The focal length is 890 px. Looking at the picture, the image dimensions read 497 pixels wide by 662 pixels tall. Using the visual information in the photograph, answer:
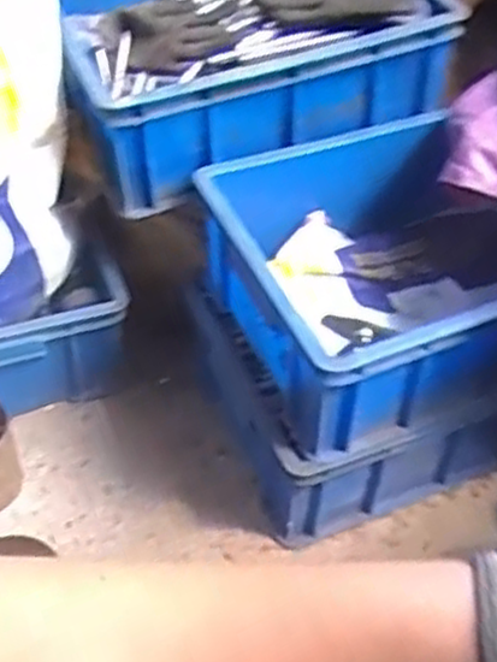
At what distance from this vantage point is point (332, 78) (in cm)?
89.5

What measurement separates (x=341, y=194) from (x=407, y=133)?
9.7 cm

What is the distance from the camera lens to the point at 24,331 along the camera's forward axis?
3.085 feet

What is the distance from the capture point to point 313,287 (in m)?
0.946

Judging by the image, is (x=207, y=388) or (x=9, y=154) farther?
(x=207, y=388)

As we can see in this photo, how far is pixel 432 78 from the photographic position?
0.959m

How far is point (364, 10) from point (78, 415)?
549mm

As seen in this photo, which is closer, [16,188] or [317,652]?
[317,652]

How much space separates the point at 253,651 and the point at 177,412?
2.436 feet

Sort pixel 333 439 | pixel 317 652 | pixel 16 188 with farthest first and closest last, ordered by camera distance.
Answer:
pixel 16 188, pixel 333 439, pixel 317 652

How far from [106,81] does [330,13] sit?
25.2cm

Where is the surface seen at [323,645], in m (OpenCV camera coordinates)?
(0.023, 0.096, 0.272)

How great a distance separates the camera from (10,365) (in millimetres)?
956

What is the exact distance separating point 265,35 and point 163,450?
0.473 metres

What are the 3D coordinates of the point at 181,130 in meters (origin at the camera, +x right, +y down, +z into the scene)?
(-0.065, -0.194, 0.867)

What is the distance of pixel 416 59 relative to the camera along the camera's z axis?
36.28 inches

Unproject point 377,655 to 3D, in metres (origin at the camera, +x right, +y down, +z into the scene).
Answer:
(0.039, 0.099, 0.274)

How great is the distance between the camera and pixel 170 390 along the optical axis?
100.6cm

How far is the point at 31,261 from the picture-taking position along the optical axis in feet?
3.052

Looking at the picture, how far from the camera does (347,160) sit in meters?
0.955

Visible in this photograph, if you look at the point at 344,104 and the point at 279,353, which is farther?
the point at 344,104

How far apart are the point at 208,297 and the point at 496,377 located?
1.006ft

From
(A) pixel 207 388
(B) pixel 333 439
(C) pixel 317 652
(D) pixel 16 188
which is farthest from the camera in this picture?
(A) pixel 207 388
